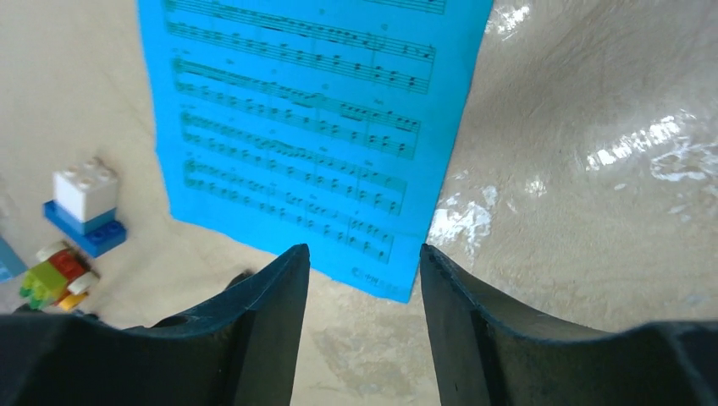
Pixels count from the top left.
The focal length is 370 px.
The point at (200, 252) is at a depth of 32.3 cm.
Of the point at (278, 238) and the point at (677, 254), the camera is farther from the point at (278, 238).
In camera coordinates, the point at (334, 85) has a depth of 20.0 cm.
From where the picture was taken, the point at (613, 120) is about 15.6 cm away.
The depth of the point at (365, 112) is 19.9 cm.
The point at (388, 160) lies at roughly 20.7 cm from the camera.
The distance from the point at (613, 120) to the point at (388, 160) is 10.7 cm.
